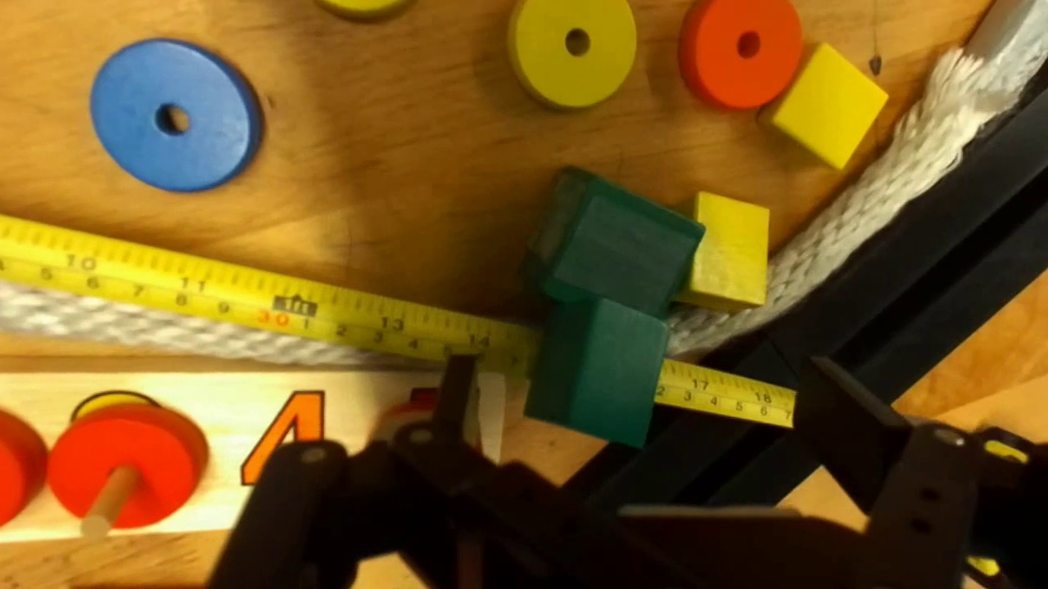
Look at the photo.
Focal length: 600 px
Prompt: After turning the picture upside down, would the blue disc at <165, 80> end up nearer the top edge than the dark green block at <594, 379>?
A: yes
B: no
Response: B: no

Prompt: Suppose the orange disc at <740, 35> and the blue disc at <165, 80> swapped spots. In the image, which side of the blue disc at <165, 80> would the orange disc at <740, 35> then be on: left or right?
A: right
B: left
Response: B: left

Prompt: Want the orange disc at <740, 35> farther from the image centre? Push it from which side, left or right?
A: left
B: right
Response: A: left

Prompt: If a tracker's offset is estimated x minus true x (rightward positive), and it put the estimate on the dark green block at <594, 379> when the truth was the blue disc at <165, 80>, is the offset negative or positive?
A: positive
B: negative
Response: A: positive

